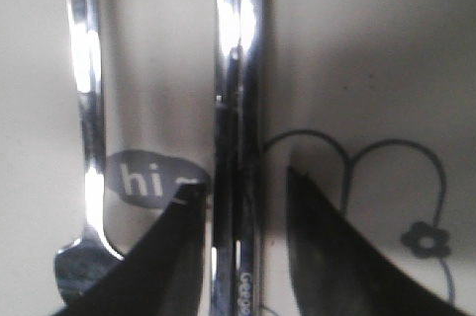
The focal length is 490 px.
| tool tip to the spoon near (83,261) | 2.0 inches |
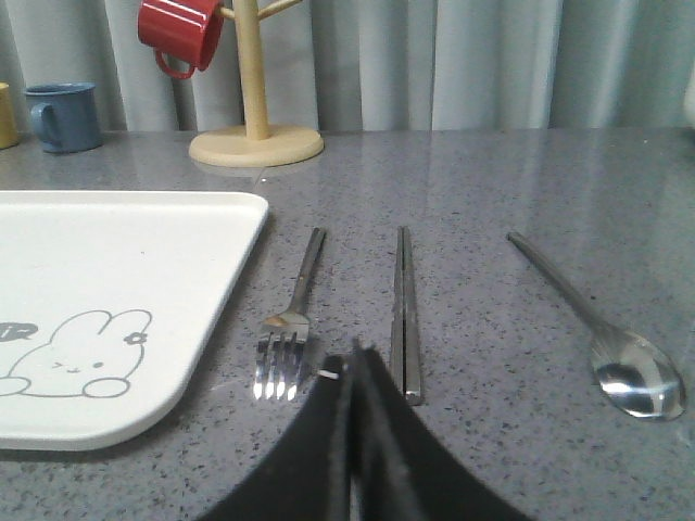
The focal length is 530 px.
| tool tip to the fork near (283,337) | 5.8 inches |
